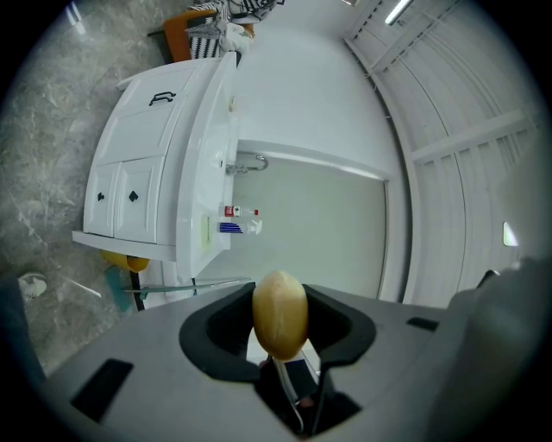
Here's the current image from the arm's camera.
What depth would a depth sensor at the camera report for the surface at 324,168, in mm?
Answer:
In this image, the depth of the surface at 324,168 is roughly 1192 millimetres.
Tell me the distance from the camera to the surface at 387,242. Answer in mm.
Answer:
The distance from the camera to the surface at 387,242 is 1329 millimetres.
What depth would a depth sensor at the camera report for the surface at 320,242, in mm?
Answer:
Seen from the camera, the surface at 320,242 lies at a depth of 1153 millimetres.
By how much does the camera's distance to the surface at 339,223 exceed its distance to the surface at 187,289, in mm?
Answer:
The extra depth of the surface at 339,223 over the surface at 187,289 is 438 millimetres.
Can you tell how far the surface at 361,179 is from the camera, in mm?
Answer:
From the viewpoint of this photo, the surface at 361,179 is 1293 millimetres away.
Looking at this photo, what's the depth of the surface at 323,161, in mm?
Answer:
Measured from the camera, the surface at 323,161 is 1167 millimetres away.
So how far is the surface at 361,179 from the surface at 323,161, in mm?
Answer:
The surface at 361,179 and the surface at 323,161 sit about 538 millimetres from each other.
